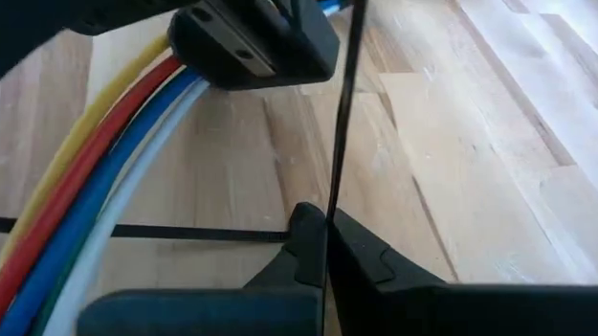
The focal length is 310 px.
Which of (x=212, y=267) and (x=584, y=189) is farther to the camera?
(x=584, y=189)

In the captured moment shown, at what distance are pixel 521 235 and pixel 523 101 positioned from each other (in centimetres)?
8.6

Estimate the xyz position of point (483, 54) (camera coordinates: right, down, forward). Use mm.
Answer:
(112, -69, 186)

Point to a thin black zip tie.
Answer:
(343, 111)

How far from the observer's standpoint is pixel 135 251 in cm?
9.5

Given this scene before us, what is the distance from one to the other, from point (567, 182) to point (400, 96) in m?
0.09

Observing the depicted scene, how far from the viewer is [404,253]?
0.370ft

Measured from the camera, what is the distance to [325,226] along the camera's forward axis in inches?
3.47

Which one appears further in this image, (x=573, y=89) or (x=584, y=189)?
(x=573, y=89)

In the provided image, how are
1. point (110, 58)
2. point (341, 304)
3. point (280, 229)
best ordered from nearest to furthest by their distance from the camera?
point (341, 304)
point (280, 229)
point (110, 58)

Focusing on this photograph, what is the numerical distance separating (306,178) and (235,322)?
0.09m

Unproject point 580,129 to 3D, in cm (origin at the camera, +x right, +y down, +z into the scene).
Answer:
(15.7, -2.1, 17.1)

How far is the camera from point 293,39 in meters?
0.09

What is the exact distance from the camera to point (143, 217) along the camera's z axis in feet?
0.33

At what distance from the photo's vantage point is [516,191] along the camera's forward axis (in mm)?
139

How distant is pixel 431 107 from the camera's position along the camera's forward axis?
0.15 metres

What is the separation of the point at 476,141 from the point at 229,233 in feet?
0.41

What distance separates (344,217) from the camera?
0.10 m
